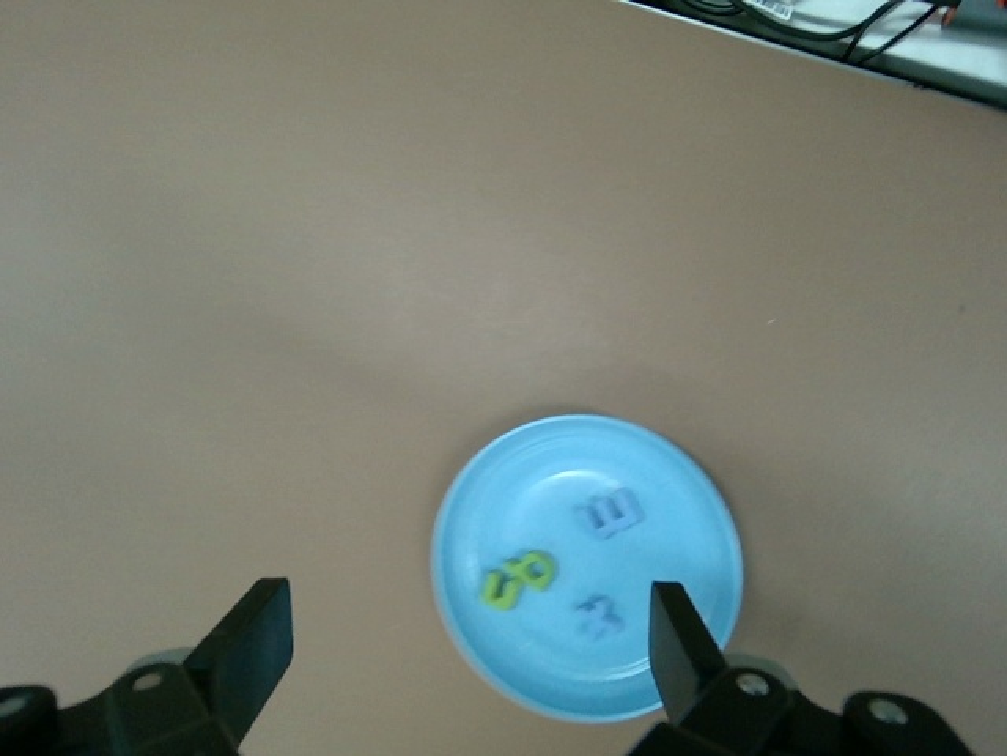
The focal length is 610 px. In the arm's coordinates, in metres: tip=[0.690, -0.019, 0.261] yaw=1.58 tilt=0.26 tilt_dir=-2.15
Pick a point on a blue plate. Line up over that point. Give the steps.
Blue plate: pixel (578, 511)
Spot straight below the gripper: (576, 493)
Offset right in the picture: about 0.001 m
Offset up in the picture: about -0.012 m
Picture right, in the arm's axes = (cos(yaw), sin(yaw)) = (cos(1.58), sin(1.58)) = (-0.009, 1.000)
Picture up, in the arm's axes = (-sin(yaw), cos(yaw)) = (-1.000, -0.009)
Move = offset right * picture right + offset up * picture up = 0.001 * (-0.009, 1.000) + (-0.012) * (-1.000, -0.009) = (0.012, 0.001) m
New position = tip + move = (0.690, -0.019) + (0.012, 0.001) = (0.702, -0.018) m
Length of the move = sqrt(0.012^2 + 0.001^2) = 0.012 m
Lined up before the move (within 0.02 m)? 0.012 < 0.02, so yes
